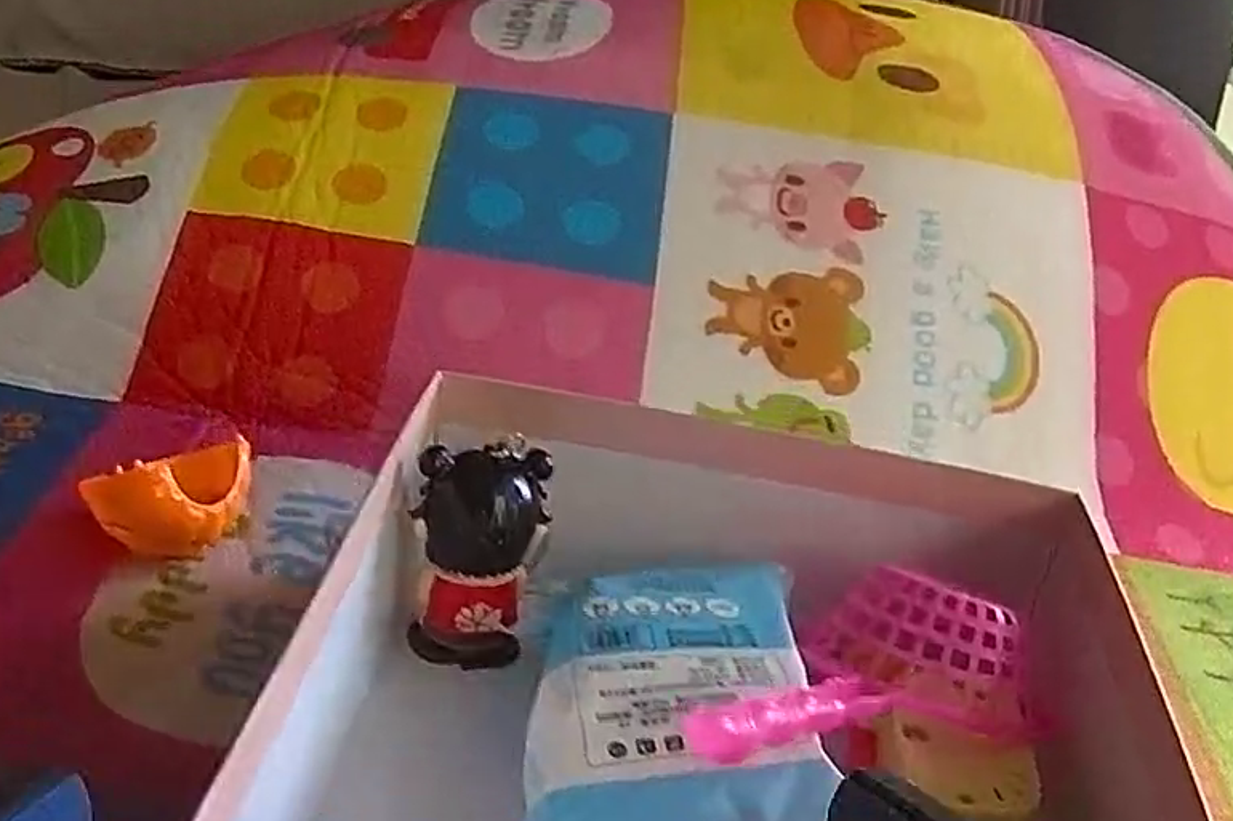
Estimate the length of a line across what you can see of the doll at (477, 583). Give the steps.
Real size ≈ 6.2 cm
Opposite edges: (474, 668), (482, 449)
Size in the image = sqrt((482 - 474)^2 + (668 - 449)^2) = 219 px
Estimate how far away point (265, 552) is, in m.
0.377
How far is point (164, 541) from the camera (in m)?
0.362
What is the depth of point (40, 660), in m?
0.322
